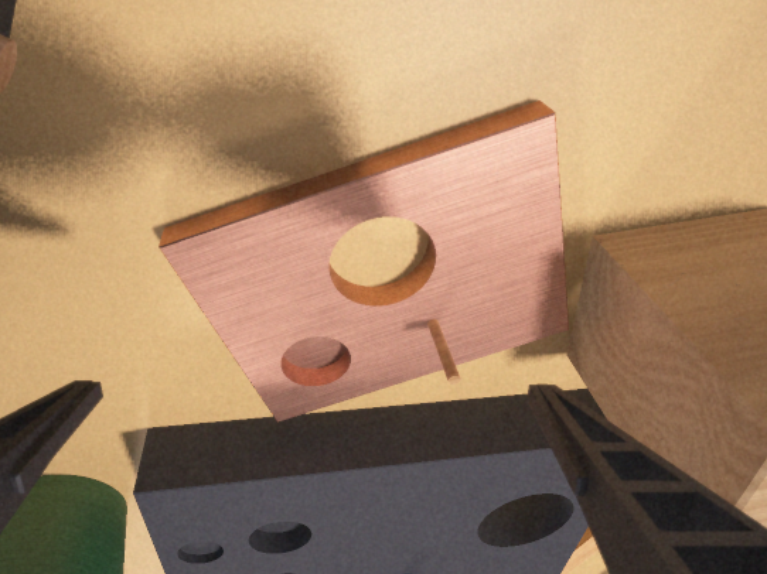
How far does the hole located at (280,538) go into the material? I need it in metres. 0.010 meters.
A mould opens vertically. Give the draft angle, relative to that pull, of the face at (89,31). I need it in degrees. 90°.
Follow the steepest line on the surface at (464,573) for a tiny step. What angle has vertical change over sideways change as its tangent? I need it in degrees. 0°.
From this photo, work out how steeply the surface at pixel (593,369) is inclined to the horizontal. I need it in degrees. 90°.
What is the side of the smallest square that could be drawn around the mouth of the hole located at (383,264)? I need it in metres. 0.036 meters.
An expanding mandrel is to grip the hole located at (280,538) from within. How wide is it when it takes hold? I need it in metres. 0.028 meters.
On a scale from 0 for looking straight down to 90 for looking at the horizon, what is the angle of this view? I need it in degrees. 39°.
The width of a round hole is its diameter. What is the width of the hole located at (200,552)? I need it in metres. 0.020 meters.
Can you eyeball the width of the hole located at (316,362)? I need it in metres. 0.026 meters.
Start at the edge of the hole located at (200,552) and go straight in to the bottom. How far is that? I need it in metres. 0.004 meters.
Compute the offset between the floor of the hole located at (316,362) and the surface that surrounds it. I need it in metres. 0.009 meters.
